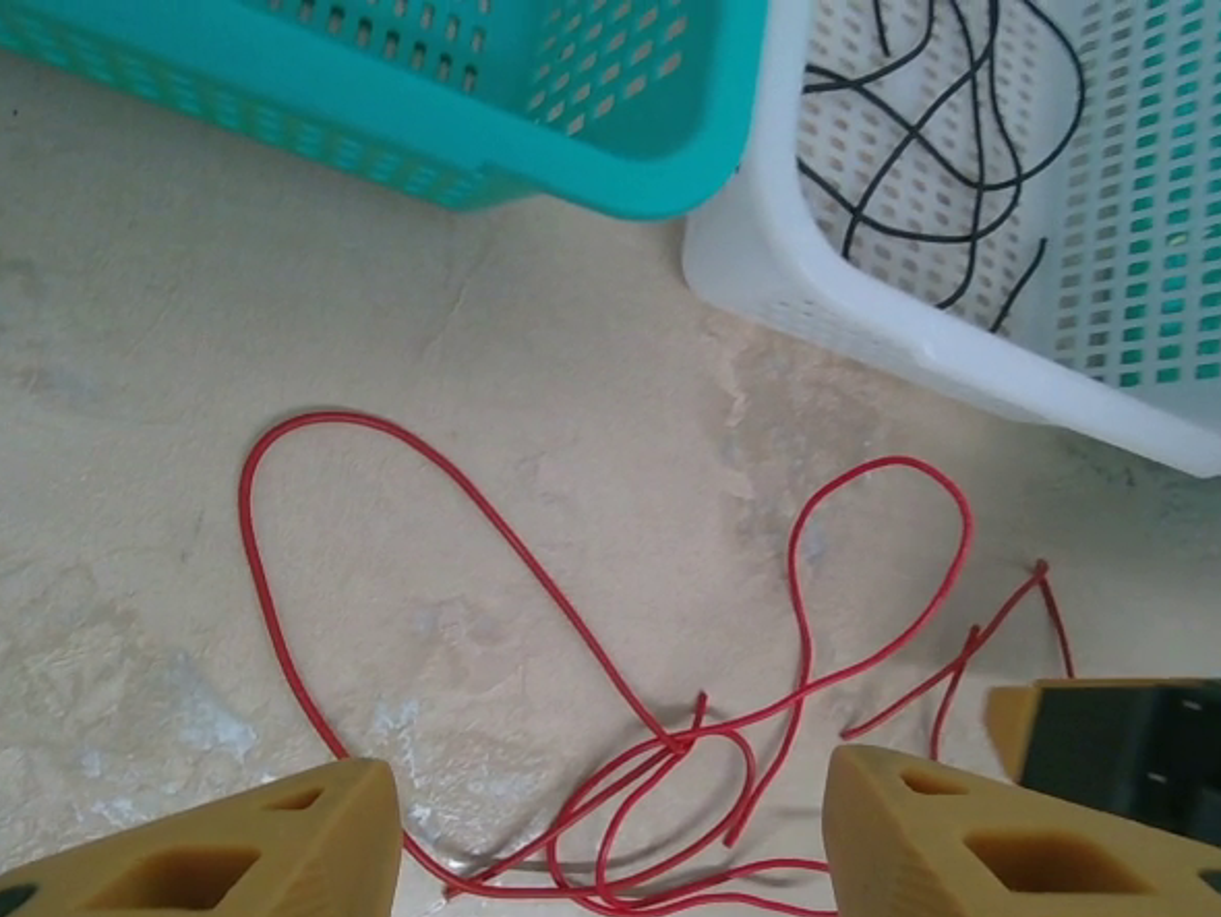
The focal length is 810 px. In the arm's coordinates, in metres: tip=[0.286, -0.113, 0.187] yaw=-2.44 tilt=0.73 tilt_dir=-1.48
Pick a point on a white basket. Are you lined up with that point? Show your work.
White basket: at (917, 340)
Spot straight below the gripper: (349, 663)
Error right in the picture: about 0.125 m
Error up in the picture: about 0.089 m
Picture right, in the arm's axes = (cos(yaw), sin(yaw)) = (cos(-2.44), sin(-2.44)) = (-0.764, -0.645)
Picture up, in the arm's axes = (-sin(yaw), cos(yaw)) = (0.645, -0.764)
Move = error right * picture right + error up * picture up = 0.125 * (-0.764, -0.645) + 0.089 * (0.645, -0.764) = (-0.038, -0.149) m
Goal = tip + move = (0.286, -0.113) + (-0.038, -0.149) = (0.248, -0.262) m
Distance to move = sqrt((-0.038)^2 + (-0.149)^2) = 0.154 m
Lined up (within 0.02 m)? 0.154 >= 0.02, so no
